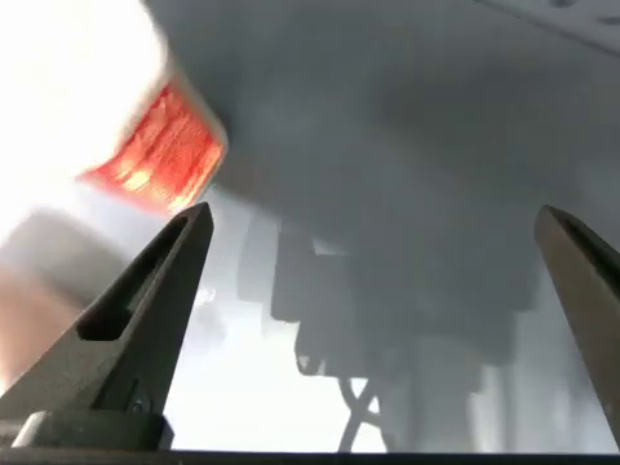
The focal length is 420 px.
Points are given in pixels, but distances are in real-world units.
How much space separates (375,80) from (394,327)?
123mm

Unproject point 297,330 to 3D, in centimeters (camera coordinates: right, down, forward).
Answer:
(-0.5, 4.4, 19.2)

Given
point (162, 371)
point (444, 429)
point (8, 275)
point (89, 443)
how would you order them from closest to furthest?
point (89, 443), point (162, 371), point (444, 429), point (8, 275)

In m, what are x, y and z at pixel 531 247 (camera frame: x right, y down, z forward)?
(0.099, 0.007, 0.183)

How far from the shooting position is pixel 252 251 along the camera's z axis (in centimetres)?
20.3

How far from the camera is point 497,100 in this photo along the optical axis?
201 mm

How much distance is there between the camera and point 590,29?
0.188 metres

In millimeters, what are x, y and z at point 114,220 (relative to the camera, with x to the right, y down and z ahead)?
(-96, -6, 218)

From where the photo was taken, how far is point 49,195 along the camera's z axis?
22.7cm

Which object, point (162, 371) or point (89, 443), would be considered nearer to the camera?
point (89, 443)

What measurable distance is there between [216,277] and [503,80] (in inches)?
6.63

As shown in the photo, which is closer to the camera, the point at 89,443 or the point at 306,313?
the point at 89,443

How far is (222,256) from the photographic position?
205mm

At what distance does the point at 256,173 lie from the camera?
212 millimetres

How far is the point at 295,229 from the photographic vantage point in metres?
0.203

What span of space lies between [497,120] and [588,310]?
0.429ft

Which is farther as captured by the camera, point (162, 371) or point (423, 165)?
point (423, 165)

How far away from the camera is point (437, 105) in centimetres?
20.6

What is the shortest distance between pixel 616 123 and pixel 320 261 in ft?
0.499

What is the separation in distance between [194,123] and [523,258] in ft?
0.503

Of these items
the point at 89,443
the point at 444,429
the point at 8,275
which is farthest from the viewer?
the point at 8,275

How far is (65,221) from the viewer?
0.222 metres
